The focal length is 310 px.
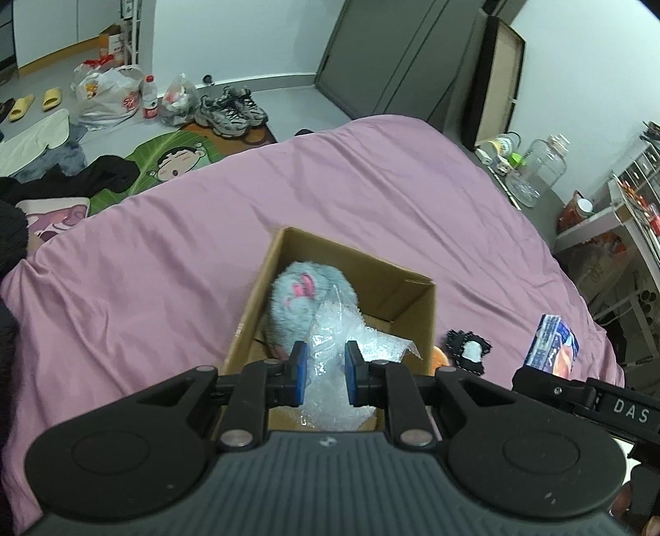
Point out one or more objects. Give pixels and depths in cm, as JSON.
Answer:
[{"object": "pink bed", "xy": [165, 256], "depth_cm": 31.1}]

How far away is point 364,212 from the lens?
42.8 centimetres

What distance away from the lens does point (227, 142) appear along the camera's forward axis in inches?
41.52

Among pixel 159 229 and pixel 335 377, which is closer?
pixel 335 377

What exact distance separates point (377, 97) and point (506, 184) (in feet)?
2.818

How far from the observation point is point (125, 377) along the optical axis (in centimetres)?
22.3

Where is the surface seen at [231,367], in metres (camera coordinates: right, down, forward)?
(-0.068, 0.065, 0.205)

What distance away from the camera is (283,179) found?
412 millimetres

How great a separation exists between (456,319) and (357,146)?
1.096ft

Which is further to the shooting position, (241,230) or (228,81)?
(228,81)

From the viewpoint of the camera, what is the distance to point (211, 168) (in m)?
0.391

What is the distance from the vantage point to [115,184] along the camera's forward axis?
2.614ft

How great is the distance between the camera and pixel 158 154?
0.929 m

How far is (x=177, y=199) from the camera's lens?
13.62 inches

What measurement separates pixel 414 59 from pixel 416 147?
83.3cm

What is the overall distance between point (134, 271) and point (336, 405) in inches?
10.76

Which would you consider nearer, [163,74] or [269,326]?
[269,326]

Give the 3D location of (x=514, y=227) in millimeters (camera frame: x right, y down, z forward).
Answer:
(388, -98, 547)
